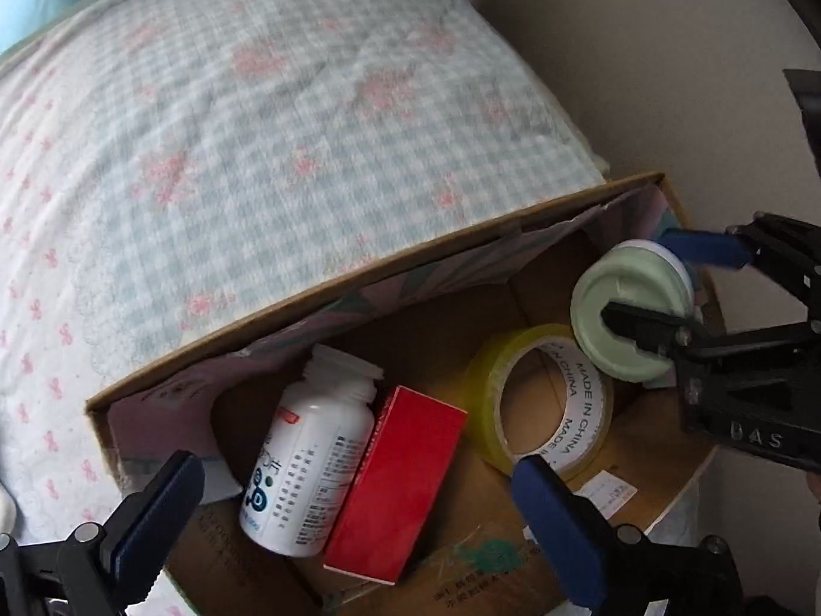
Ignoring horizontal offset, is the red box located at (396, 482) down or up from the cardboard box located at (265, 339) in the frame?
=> down
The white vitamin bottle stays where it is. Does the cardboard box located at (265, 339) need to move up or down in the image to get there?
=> down
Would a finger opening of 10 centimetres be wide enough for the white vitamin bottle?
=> Yes.
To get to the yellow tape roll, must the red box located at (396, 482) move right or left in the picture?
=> right
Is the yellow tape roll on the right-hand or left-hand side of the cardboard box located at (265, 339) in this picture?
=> right
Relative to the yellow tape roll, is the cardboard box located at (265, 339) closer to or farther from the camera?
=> closer
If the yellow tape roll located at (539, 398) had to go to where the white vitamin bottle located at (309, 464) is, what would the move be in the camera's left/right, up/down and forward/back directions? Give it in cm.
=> left: 14.5, then down: 2.0, then back: 6.6
